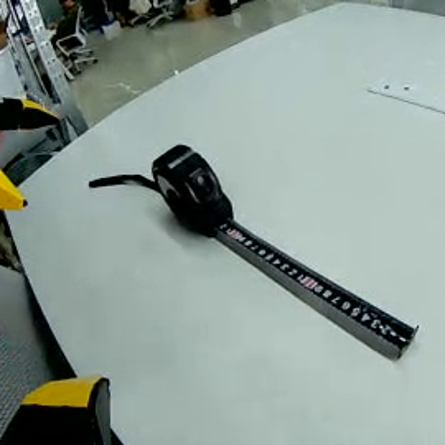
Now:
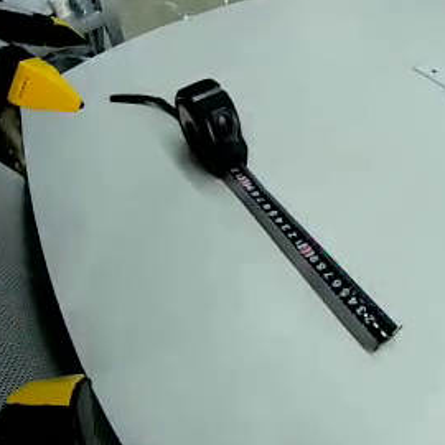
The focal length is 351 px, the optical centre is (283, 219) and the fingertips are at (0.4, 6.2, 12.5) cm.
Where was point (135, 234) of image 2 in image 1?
[142, 305]
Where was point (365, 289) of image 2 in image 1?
[374, 303]
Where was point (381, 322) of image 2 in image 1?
[398, 329]
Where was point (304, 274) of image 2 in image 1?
[313, 305]
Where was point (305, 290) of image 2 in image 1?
[318, 320]
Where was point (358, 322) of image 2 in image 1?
[375, 335]
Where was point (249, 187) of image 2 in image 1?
[241, 238]
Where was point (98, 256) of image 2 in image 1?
[111, 333]
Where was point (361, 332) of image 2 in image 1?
[380, 343]
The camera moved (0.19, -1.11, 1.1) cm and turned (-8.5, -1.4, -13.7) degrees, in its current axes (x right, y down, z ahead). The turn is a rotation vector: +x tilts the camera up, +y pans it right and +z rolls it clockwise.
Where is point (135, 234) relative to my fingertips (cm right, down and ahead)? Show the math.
In image 1: (142, 305)
Lens distortion: too large to triangulate
Estimated depth ≈ 31.7 cm
Right of the camera ≈ -14.2 cm
Down from the camera ≈ 1.4 cm
From the fingertips = (right, down, depth) - fingertips = (-14.2, 1.4, 31.7) - (0.4, 6.2, 12.5) = (-14.6, -4.8, 19.2) cm
Between the fingers? no
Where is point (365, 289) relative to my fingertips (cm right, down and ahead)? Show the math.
In image 1: (374, 303)
Lens distortion: too large to triangulate
Estimated depth ≈ 28.1 cm
Right of the camera ≈ 6.8 cm
Down from the camera ≈ 5.8 cm
From the fingertips = (right, down, depth) - fingertips = (6.8, 5.8, 28.1) - (0.4, 6.2, 12.5) = (6.4, -0.4, 15.6) cm
Between the fingers? no
